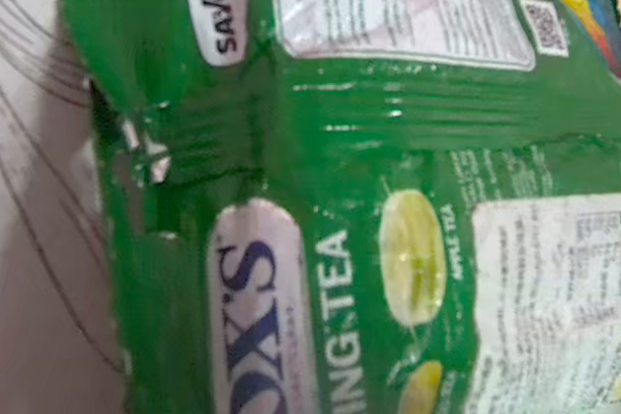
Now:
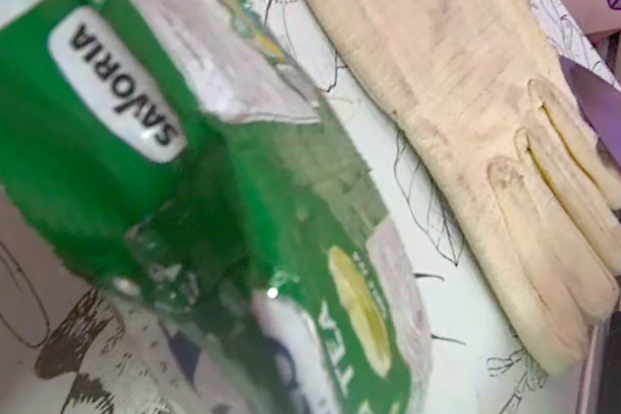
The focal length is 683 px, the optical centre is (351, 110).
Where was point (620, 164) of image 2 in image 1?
out of view
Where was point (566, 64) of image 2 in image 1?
out of view
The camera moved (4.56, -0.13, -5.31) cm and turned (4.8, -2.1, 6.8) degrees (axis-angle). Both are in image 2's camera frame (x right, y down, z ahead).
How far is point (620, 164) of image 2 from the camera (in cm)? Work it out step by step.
Same point in image 1: out of view, so can't triangulate
Estimated depth ≈ 34.3 cm
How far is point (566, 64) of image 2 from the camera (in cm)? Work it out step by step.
Same point in image 1: out of view, so can't triangulate
Estimated depth ≈ 37.4 cm
